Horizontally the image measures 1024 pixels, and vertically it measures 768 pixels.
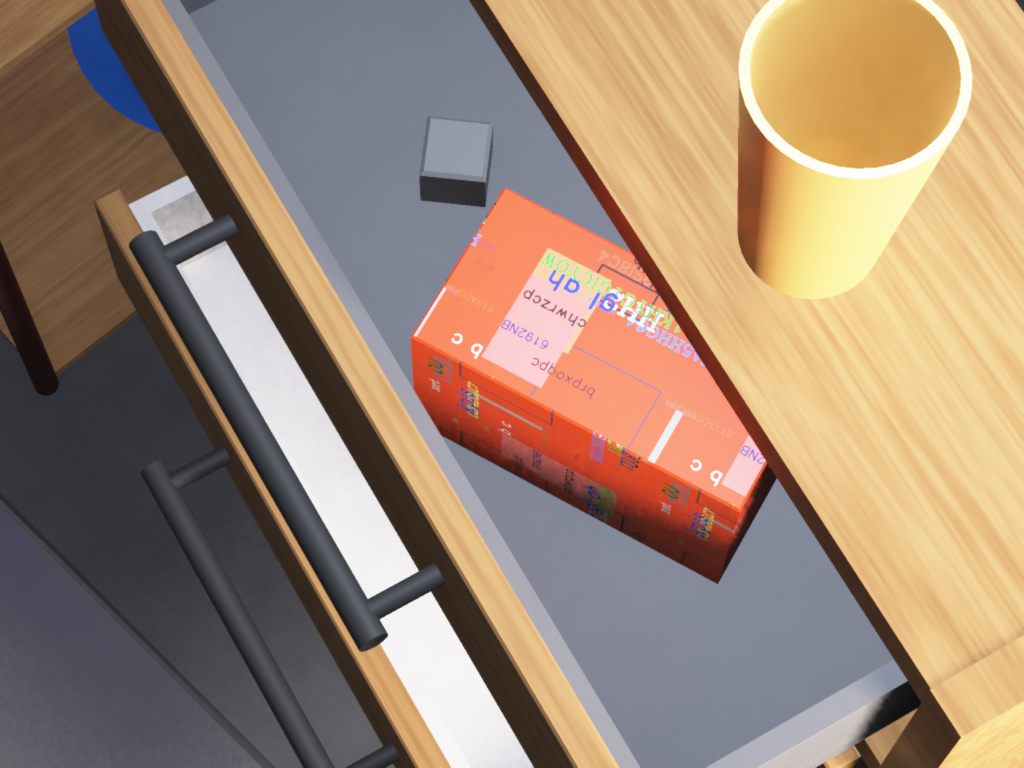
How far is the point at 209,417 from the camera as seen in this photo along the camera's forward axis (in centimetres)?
107.8

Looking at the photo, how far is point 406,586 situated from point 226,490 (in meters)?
0.53

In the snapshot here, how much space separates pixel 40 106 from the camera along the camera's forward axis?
4.706ft

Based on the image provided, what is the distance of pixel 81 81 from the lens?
56.71 inches

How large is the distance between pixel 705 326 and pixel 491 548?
99 millimetres

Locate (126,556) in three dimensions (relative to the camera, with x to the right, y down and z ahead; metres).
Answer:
(-0.201, 0.090, 1.347)

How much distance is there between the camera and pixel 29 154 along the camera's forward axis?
142.4cm

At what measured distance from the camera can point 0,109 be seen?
143.4 centimetres

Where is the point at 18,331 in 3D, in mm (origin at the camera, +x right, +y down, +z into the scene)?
(-247, -26, 1295)

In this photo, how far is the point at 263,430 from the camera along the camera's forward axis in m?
0.87

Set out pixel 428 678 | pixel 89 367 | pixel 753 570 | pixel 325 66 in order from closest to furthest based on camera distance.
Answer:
pixel 753 570 < pixel 325 66 < pixel 428 678 < pixel 89 367

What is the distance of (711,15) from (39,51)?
2.212 feet

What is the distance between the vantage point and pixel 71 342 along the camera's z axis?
4.541 ft

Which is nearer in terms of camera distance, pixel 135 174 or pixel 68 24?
pixel 68 24

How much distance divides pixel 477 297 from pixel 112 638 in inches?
54.28

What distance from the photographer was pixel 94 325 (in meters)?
1.39

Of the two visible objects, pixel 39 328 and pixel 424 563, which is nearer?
pixel 424 563
